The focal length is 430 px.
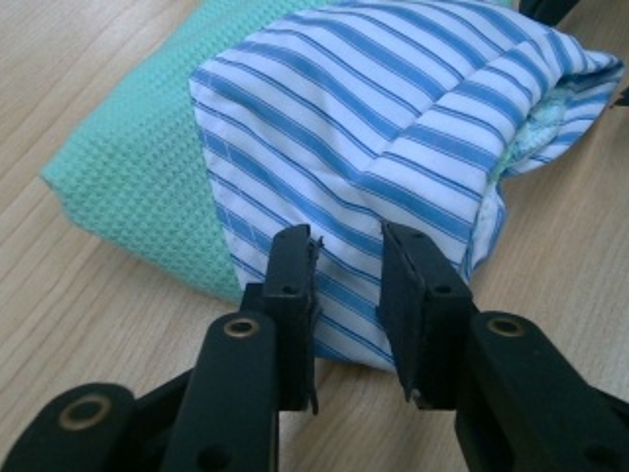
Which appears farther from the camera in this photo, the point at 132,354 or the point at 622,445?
the point at 132,354

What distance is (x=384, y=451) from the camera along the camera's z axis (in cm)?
11.2

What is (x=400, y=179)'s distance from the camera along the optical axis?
9.4cm

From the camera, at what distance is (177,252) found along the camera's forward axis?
0.105 meters

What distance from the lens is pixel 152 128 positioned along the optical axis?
0.335ft

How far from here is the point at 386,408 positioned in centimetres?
11.6

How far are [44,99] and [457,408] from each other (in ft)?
0.581

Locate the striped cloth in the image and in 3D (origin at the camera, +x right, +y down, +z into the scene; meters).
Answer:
[398,109], at (0.020, -0.030, 0.101)

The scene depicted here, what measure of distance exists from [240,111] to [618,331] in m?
0.119

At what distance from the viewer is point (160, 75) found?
0.118m

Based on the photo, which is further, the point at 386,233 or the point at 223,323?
the point at 386,233

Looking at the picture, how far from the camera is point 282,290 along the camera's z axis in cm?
7.6

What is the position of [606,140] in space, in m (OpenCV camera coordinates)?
(0.099, -0.032, 0.146)

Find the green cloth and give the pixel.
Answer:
(142, 168)

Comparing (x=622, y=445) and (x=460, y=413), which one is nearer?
(x=622, y=445)

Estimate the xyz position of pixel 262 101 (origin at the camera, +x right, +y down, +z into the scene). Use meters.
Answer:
(-0.012, -0.032, 0.101)

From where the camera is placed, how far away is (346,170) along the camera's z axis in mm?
97

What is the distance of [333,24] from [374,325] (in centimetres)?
7.6

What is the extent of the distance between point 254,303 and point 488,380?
1.69 inches
